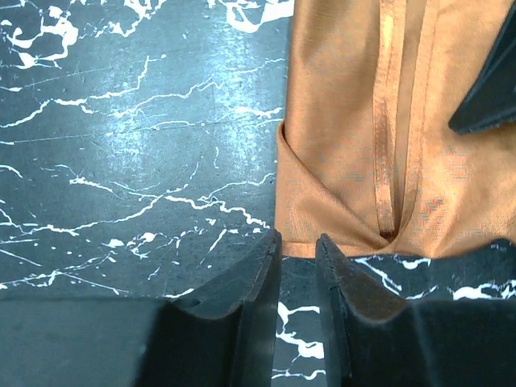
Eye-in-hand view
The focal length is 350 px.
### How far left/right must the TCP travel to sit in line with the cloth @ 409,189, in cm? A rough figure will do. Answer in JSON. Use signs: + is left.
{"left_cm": -7}

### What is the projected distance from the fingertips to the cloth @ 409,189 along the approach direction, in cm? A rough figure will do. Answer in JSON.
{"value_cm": 6}

